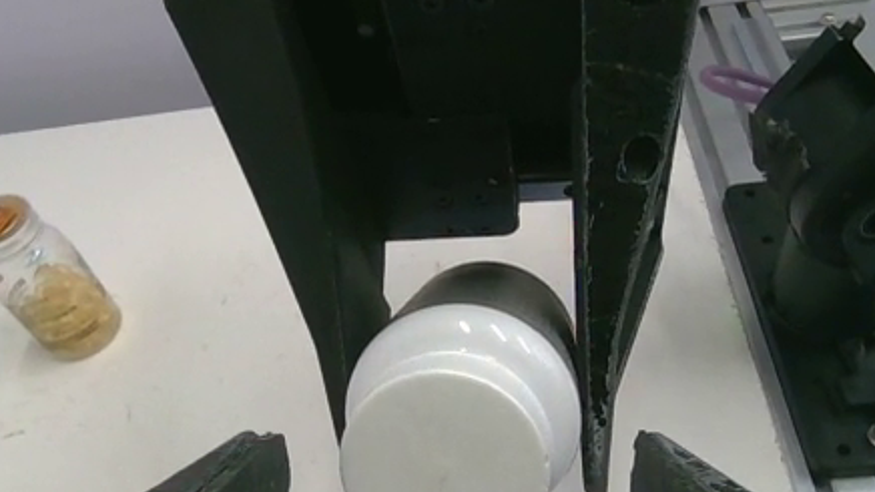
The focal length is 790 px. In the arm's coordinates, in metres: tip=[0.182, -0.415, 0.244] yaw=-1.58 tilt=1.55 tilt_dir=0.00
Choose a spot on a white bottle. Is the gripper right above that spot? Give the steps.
White bottle: pixel (464, 414)
Going straight down, the gripper lands at: (454, 452)
Error right in the picture ≈ 0.003 m
Error up in the picture ≈ 0.000 m
Picture right, in the arm's axes = (cos(yaw), sin(yaw)) = (cos(-1.58), sin(-1.58)) = (-0.009, -1.000)
Picture up, in the arm's axes = (-sin(yaw), cos(yaw)) = (1.000, -0.009)
Move = error right * picture right + error up * picture up = 0.003 * (-0.009, -1.000) + 0.000 * (1.000, -0.009) = (0.000, -0.003) m
Goal = tip + move = (0.182, -0.415) + (0.000, -0.003) = (0.182, -0.418) m
Length of the move = sqrt(0.000^2 + (-0.003)^2) = 0.003 m
Lined up (within 0.02 m)? 0.003 < 0.02, so yes
